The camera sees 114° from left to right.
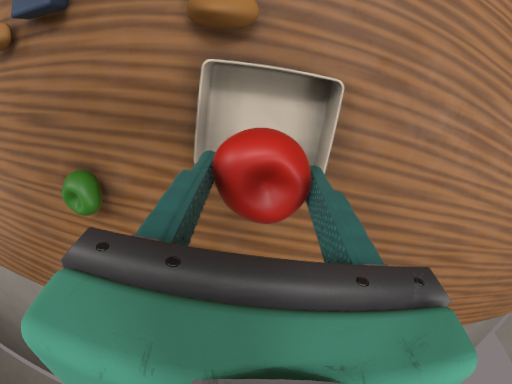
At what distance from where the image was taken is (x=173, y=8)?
0.262 meters

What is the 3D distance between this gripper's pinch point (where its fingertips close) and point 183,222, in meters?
0.107

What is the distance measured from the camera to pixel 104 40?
0.276m

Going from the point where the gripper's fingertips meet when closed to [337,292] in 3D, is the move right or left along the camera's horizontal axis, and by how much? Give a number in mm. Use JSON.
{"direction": "right", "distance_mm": 19}

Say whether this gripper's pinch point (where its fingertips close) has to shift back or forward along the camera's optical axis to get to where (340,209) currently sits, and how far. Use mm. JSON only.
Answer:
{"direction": "back", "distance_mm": 68}

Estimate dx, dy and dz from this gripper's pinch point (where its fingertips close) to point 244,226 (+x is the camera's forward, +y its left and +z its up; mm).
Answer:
(195, 22, -71)

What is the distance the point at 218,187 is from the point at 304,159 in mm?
64

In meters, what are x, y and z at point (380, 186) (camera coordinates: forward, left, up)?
(0.367, -0.192, 0.008)

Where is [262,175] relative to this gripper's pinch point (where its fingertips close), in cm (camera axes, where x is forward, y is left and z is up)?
(-3.2, 0.0, -0.5)

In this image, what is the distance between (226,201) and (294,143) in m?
0.064

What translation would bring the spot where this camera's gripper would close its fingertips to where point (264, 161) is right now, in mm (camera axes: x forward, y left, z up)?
(-43, -1, 3)

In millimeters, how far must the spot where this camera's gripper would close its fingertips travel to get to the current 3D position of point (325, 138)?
142

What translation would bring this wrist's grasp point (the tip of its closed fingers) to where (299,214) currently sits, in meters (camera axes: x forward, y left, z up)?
(0.183, -0.063, -0.051)

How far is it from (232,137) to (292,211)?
0.067 m

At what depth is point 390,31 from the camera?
0.873 ft

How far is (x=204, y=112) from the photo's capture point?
30.6cm

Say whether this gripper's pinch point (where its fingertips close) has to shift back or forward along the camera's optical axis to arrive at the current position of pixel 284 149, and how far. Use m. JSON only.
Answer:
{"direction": "back", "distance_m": 0.040}

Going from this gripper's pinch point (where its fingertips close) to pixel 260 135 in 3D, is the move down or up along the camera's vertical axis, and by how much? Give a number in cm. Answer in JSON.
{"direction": "up", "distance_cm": 2.1}

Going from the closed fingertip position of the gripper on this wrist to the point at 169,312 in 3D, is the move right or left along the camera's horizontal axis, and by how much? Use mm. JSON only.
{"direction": "left", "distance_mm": 25}

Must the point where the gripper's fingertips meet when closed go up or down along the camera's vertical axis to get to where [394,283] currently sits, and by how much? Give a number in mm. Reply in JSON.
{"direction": "down", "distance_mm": 47}
